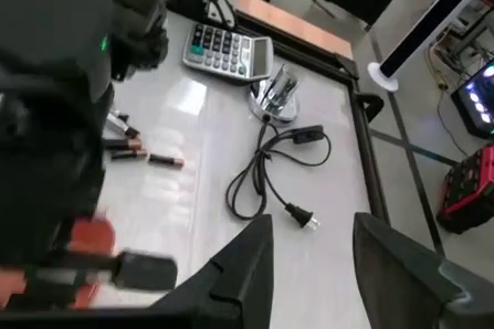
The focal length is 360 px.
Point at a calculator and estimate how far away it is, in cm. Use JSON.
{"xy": [224, 51], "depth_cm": 61.1}
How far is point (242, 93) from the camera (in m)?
0.604
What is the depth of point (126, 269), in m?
0.192
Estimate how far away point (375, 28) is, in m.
3.373
